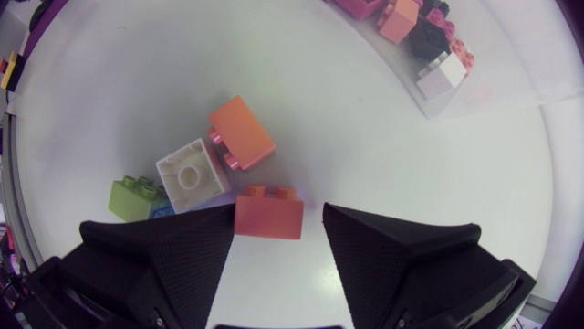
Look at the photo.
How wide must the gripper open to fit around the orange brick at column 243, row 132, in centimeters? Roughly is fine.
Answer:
A grasp on the orange brick at column 243, row 132 requires a jaw opening of about 2cm.
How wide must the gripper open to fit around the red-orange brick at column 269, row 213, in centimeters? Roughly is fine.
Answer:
A grasp on the red-orange brick at column 269, row 213 requires a jaw opening of about 3cm.
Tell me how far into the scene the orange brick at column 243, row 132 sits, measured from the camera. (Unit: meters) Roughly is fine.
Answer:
In this image, the depth of the orange brick at column 243, row 132 is roughly 0.10m.
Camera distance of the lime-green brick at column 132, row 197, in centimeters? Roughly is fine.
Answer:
Looking through the camera, the lime-green brick at column 132, row 197 is about 9cm away.
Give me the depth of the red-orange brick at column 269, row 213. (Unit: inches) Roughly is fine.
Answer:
Measured from the camera, the red-orange brick at column 269, row 213 is 4in away.
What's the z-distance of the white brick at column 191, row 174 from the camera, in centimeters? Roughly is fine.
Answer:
The z-distance from the camera to the white brick at column 191, row 174 is 10cm.
